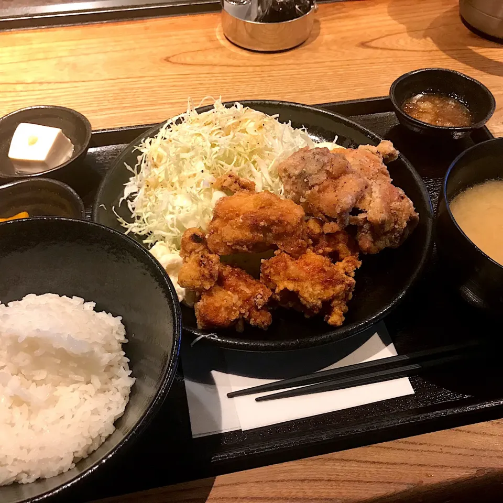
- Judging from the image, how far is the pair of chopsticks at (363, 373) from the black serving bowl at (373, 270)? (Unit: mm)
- 88 millimeters
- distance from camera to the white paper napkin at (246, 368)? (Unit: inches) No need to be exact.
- 19 inches
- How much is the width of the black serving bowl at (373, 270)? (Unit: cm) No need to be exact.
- 27 centimeters
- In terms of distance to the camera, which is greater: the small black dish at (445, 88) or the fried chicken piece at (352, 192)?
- The small black dish
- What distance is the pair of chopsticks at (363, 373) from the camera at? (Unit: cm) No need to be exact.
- 48 centimeters
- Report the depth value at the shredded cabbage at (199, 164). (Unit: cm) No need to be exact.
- 58 centimeters
